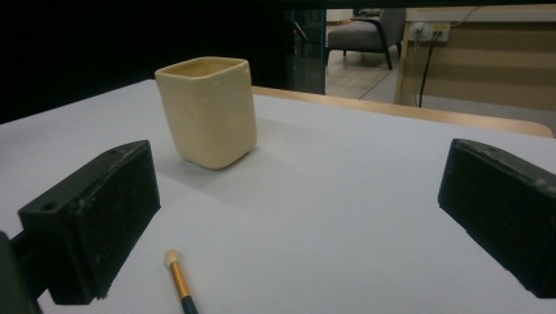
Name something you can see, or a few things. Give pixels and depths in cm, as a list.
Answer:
- brush (178, 278): 20.2 cm

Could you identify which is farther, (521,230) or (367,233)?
(367,233)

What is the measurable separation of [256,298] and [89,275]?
0.492ft

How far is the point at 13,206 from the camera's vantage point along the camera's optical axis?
303mm

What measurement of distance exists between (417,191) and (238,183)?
18.0cm

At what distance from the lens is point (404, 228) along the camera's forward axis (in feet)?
0.762

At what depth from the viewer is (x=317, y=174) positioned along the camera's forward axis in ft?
1.021

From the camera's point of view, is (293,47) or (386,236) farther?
(293,47)

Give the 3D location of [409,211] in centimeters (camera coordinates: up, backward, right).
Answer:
(-4.8, -24.8, 11.6)

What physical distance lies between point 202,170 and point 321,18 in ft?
6.852

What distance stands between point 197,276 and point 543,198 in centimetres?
20.7

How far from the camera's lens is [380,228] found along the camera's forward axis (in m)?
0.235

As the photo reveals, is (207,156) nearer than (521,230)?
No

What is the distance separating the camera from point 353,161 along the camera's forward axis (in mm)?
328

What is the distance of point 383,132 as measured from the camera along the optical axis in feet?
1.262

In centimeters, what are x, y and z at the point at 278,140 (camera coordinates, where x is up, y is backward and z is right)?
(2.2, -39.0, 0.2)

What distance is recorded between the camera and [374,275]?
198 millimetres

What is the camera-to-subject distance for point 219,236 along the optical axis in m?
0.245
